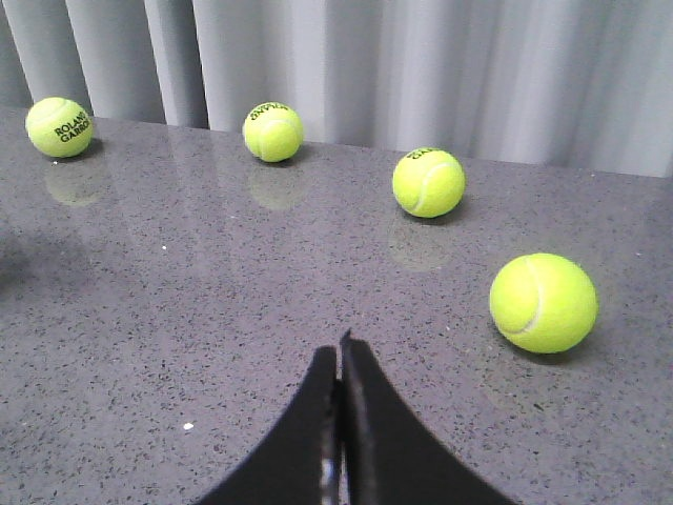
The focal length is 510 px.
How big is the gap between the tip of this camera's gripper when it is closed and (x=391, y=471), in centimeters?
5.0

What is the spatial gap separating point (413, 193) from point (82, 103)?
0.542m

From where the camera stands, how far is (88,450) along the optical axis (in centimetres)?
28.7

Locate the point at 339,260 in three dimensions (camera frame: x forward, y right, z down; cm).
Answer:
(44.0, -0.1, 1.6)

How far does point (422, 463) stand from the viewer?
0.230ft

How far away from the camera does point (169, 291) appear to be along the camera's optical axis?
40.4 centimetres

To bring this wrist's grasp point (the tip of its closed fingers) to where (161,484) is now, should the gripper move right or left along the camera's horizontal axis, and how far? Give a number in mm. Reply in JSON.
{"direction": "left", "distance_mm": 94}

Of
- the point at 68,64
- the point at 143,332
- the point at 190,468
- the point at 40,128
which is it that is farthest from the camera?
the point at 68,64

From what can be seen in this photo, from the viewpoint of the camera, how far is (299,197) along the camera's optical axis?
53.4 cm

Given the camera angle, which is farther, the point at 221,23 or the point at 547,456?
the point at 221,23

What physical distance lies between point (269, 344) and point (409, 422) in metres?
0.284

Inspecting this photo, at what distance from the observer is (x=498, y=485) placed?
27.1 centimetres

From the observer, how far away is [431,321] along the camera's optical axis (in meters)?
0.376

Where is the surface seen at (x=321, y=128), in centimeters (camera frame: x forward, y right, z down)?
(64.5, -2.4, -14.1)

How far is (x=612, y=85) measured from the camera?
0.563 meters

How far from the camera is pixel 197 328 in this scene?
0.369m

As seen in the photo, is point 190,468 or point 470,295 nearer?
point 190,468

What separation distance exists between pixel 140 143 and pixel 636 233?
56.7 centimetres

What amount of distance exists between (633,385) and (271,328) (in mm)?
239

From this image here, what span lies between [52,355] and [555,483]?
1.047ft

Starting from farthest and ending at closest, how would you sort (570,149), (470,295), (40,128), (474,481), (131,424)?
1. (570,149)
2. (40,128)
3. (470,295)
4. (131,424)
5. (474,481)

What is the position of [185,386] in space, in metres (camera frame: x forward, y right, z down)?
(0.325, -0.097, 0.091)

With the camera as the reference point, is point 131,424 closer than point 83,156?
Yes

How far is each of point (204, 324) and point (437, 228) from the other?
0.232 metres

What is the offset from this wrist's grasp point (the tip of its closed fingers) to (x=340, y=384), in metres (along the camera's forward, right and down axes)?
(-0.022, -0.001, -0.005)

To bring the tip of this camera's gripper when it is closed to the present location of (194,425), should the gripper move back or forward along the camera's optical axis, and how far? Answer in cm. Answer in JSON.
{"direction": "forward", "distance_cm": 18.4}

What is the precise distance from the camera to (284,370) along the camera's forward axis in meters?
0.335
